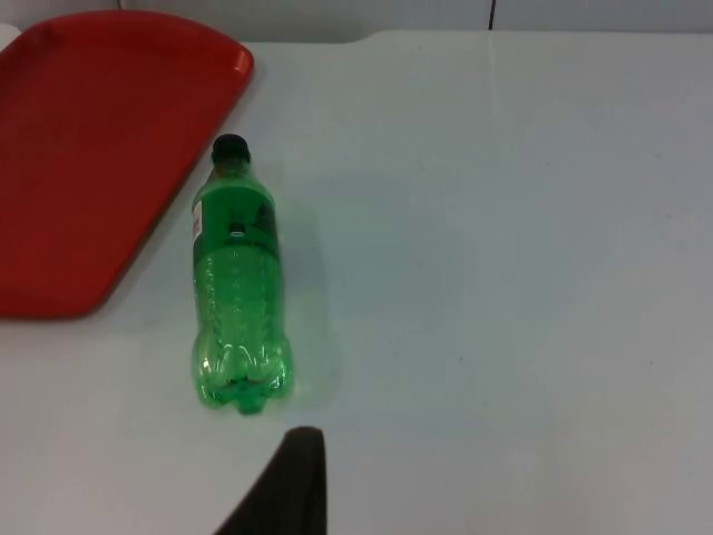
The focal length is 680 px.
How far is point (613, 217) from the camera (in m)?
0.542
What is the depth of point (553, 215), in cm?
54.5
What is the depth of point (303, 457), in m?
0.100
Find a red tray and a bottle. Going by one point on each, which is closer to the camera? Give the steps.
Red tray: pixel (115, 97), depth ≈ 65.7 cm
Bottle: pixel (241, 348), depth ≈ 42.2 cm
Depths: 42.2 < 65.7
Answer: bottle
